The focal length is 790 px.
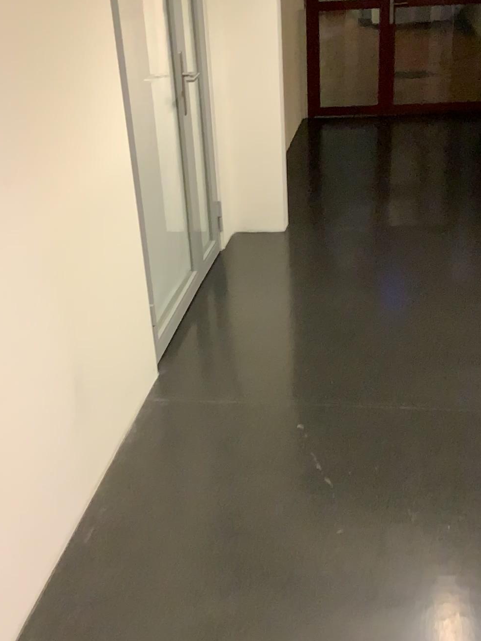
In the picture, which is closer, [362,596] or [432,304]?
[362,596]

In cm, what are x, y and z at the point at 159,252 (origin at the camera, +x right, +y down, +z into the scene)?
(-36, -30, 345)

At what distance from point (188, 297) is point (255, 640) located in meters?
2.16

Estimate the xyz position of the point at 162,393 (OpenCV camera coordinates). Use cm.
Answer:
(-30, 28, 306)

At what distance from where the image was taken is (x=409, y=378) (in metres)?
3.07

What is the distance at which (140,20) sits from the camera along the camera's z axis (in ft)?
10.4

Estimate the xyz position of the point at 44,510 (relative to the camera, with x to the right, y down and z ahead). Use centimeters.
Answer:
(-54, 53, 219)

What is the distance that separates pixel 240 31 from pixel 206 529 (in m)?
2.90

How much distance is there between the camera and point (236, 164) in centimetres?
454

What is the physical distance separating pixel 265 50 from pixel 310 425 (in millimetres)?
2431

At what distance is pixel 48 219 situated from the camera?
2174 millimetres

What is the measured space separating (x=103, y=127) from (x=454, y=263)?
2.21 meters

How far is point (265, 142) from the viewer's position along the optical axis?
4.57 m

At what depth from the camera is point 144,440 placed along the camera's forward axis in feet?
9.10

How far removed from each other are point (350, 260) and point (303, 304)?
619 mm

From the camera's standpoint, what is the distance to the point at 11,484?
198cm

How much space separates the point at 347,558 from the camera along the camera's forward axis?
85.9 inches

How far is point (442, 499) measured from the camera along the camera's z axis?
2388mm

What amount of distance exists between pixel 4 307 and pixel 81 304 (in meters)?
0.54
